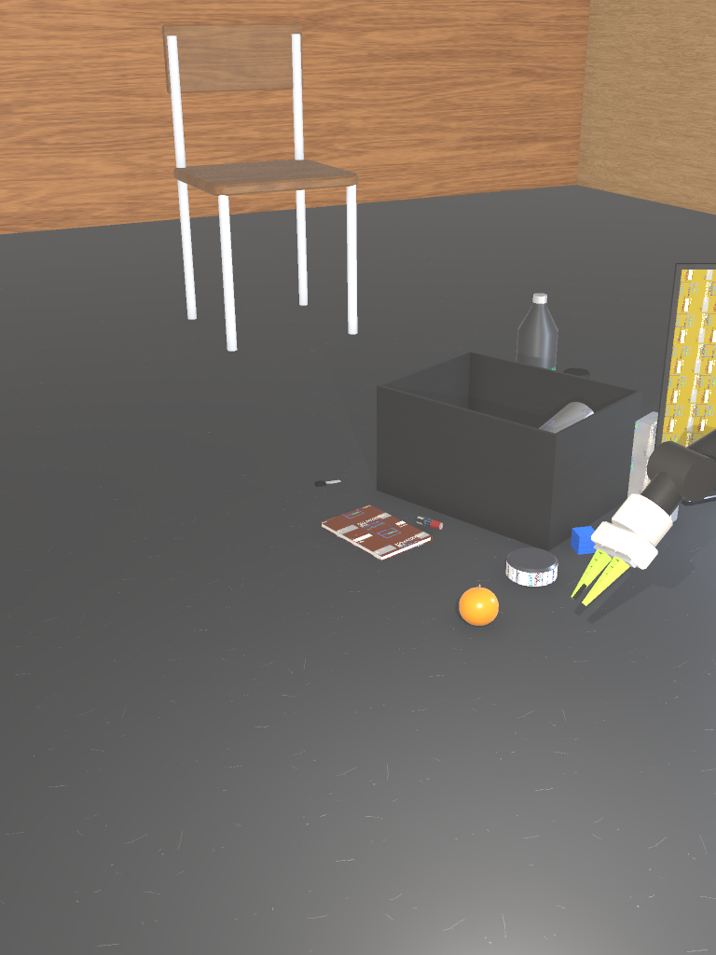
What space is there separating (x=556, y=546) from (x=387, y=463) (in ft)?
1.24

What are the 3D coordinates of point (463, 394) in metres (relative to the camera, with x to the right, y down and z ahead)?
(0.225, -0.177, 2.217)

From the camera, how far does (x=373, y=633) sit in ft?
5.26

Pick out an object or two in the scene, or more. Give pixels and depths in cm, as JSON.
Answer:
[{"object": "can", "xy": [531, 567], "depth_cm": 171.8}, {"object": "cube", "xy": [583, 540], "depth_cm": 182.2}]

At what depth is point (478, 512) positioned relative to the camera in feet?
6.31

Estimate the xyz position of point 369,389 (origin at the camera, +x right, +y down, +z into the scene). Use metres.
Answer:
(0.030, -0.224, 2.652)

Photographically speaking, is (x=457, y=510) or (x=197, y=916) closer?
(x=197, y=916)

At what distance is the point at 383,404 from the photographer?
2.00 m

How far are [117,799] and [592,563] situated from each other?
727 millimetres

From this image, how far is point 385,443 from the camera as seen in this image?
6.661ft

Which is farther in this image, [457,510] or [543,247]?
[543,247]

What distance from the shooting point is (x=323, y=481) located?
212.0cm

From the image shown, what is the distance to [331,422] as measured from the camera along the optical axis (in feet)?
8.01

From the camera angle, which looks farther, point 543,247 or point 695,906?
point 543,247

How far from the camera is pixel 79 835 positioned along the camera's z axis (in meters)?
1.21

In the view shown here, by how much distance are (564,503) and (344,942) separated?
3.154 ft

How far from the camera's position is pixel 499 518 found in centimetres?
189.5

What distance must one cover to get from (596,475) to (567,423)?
0.11 m
